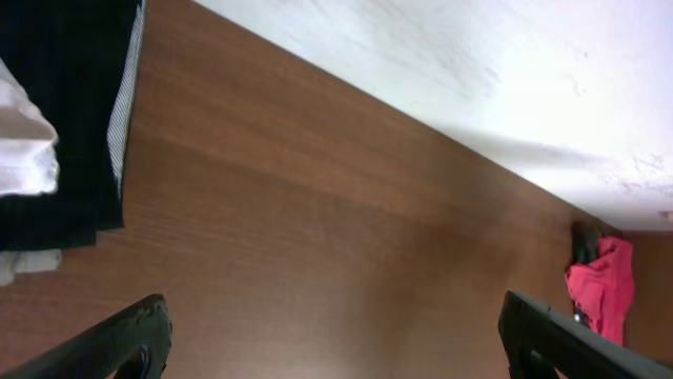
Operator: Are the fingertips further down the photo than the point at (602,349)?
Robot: No.
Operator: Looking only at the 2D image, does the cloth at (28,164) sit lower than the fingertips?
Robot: No.
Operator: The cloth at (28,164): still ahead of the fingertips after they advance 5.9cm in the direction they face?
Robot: Yes.
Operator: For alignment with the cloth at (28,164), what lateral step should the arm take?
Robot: Left 19cm.
